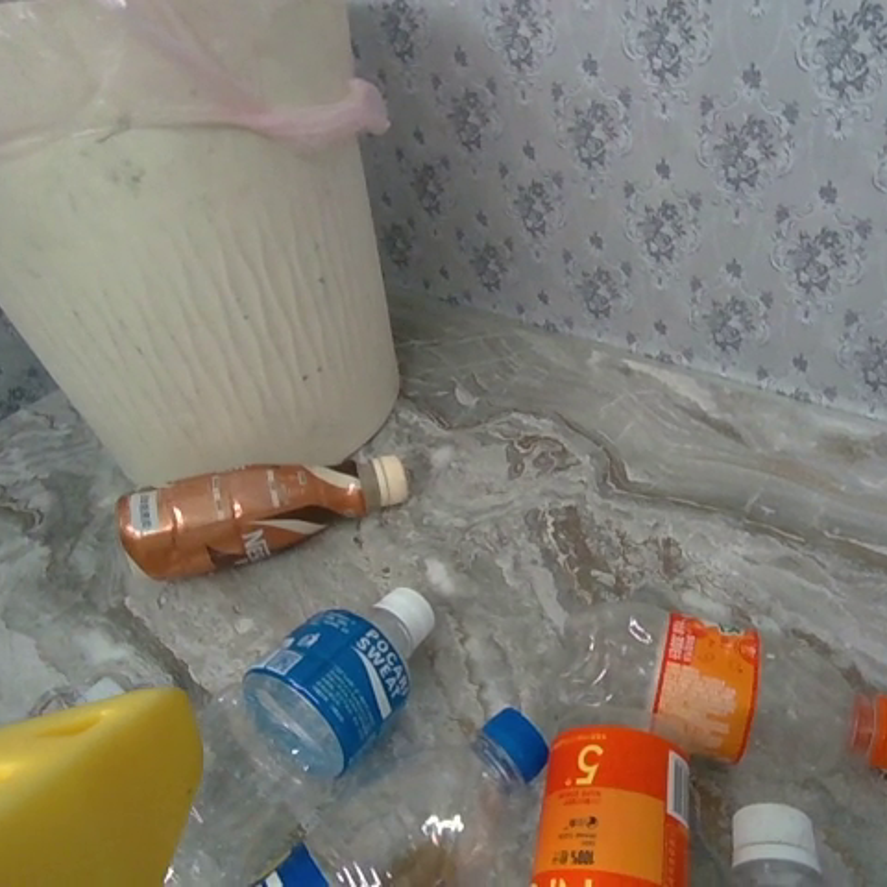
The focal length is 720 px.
**If the image were rotated 180 degrees in its own plane, which side of the blue-labelled bottle seen at (331, 686) would the orange-labelled bottle seen at (618, 814) be on, right or left?**
left

**Dragging the orange-labelled bottle seen at (618, 814) to the left in the image: toward the centre or away from the centre?**
toward the centre

